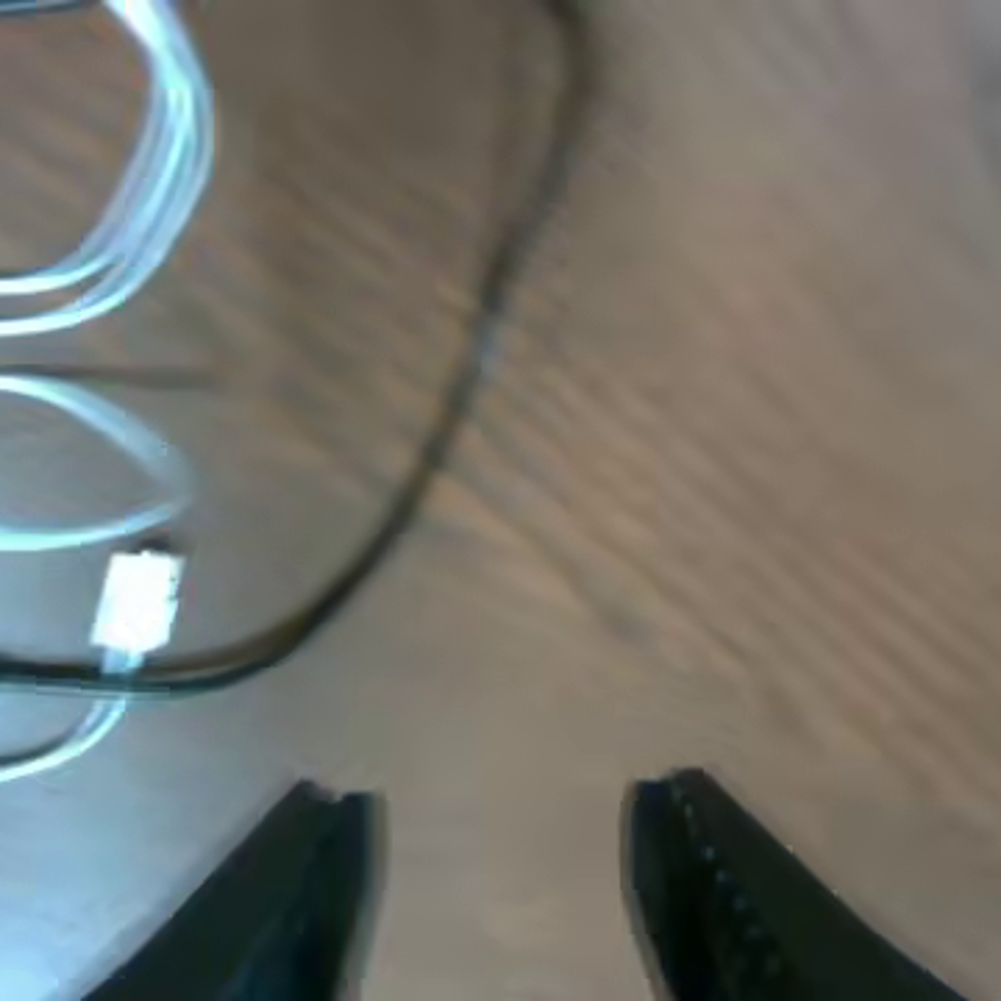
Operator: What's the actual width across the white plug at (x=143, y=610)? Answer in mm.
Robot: approx. 19 mm
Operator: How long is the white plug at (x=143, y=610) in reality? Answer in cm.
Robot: approx. 2.8 cm
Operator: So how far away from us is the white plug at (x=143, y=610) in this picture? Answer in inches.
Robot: approx. 9.6 in
